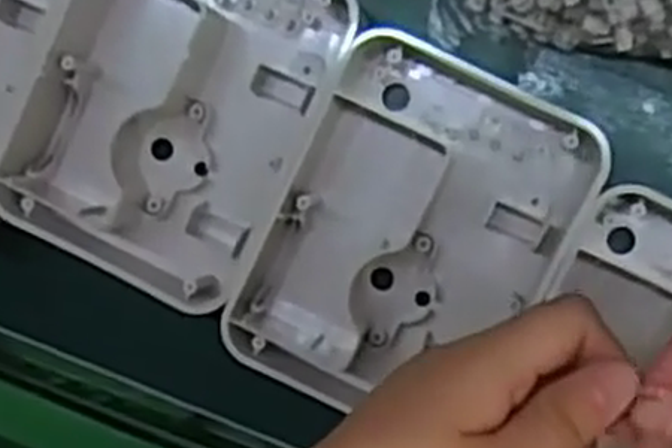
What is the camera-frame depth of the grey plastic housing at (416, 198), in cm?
40.4
